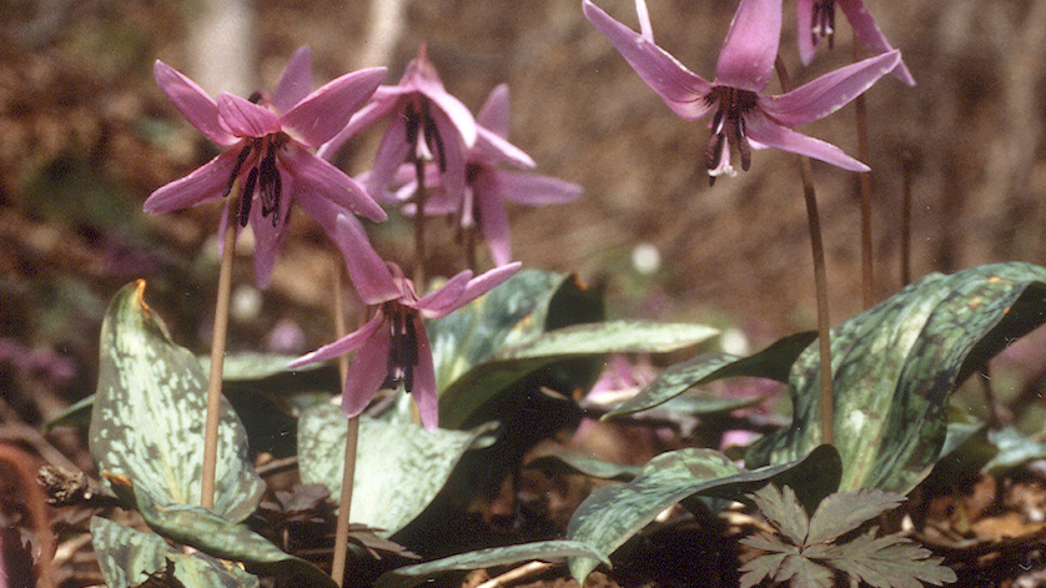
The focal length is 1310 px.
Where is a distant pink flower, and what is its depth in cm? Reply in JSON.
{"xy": [745, 81], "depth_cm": 23.3}
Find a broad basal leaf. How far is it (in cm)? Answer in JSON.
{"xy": [945, 353], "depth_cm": 25.8}
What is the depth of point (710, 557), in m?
0.30
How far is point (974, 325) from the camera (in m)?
0.25
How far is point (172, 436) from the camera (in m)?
0.27
